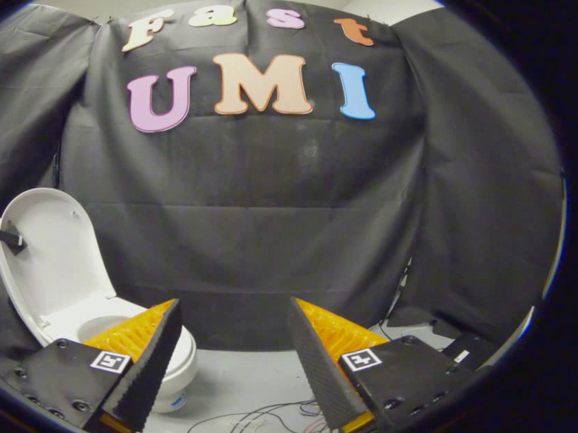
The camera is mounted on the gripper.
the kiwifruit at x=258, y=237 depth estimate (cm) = kiwifruit not visible
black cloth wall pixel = x=249, y=234
